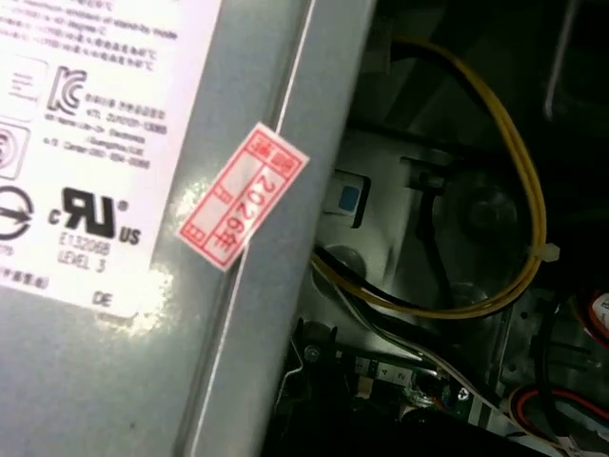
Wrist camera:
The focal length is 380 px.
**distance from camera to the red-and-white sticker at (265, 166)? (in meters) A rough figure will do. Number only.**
0.04

